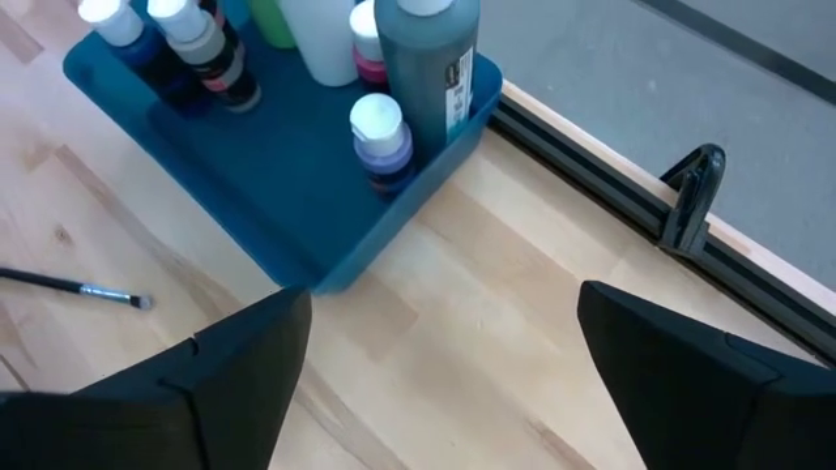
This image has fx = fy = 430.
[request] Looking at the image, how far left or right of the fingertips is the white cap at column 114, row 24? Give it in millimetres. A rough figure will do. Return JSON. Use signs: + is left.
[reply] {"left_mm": 196}
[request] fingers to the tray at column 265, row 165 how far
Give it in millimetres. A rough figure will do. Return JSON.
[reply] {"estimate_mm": 264}
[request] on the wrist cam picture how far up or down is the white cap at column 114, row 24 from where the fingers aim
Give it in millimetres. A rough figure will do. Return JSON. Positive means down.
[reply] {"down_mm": -84}
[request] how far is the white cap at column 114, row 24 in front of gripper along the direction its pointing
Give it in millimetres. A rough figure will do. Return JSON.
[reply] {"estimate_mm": 191}
